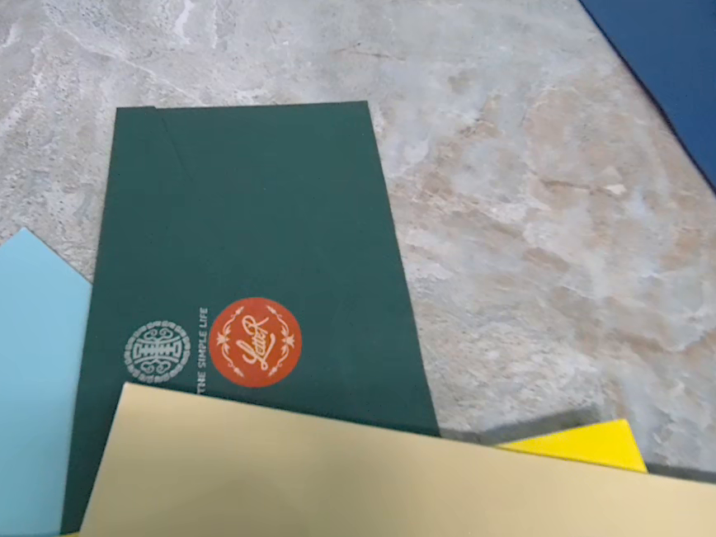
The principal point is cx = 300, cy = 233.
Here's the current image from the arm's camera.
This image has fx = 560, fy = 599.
In inches, what is the displacement from the camera's optical center to the round orange seal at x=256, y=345? Use the axes x forward, y left, z up.
Answer:
(7.2, 0.5, -1.2)
Express the location of the dark green envelope relative to the camera as a 3D vector in inches, with the axes being x forward, y left, z up.
Answer:
(8.6, 0.7, 0.8)
